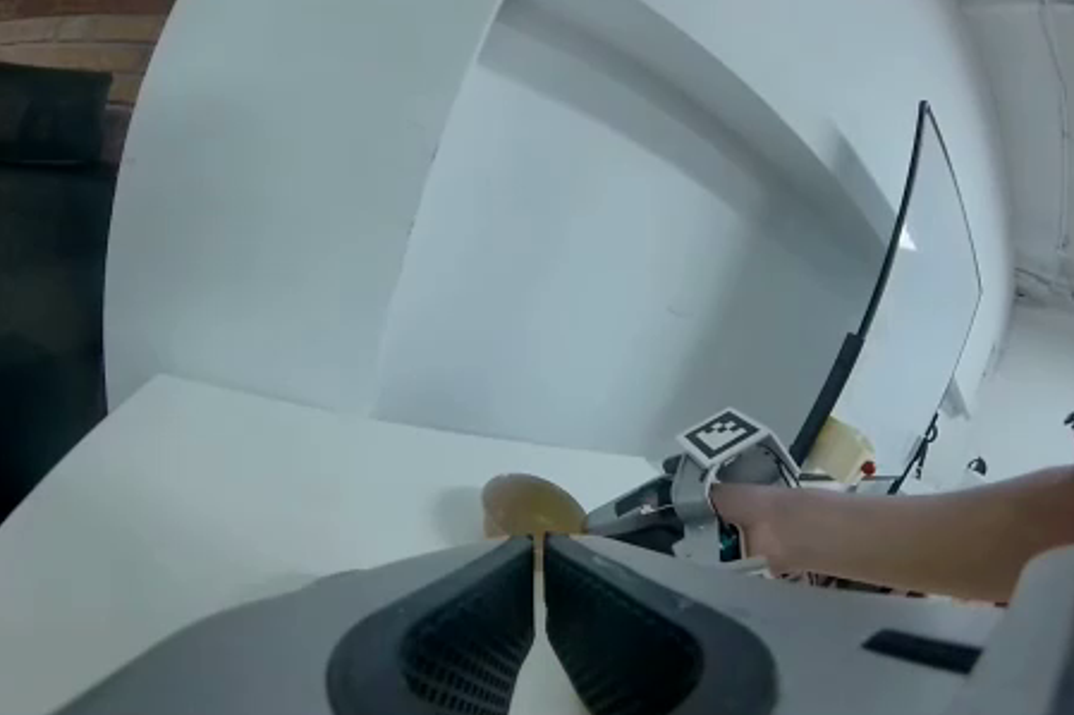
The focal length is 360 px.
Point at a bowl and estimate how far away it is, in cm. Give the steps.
Pixel: (525, 505)
Endpoints: (481, 505), (580, 505)
Span in the image = 580 - 481 = 99 px
True span ≈ 10.3 cm
Depth = focal length × true span / span in the image = 360 × 10.3 / 99 = 37.5 cm
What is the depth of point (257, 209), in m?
0.353
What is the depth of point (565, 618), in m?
0.092
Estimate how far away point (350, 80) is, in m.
0.335
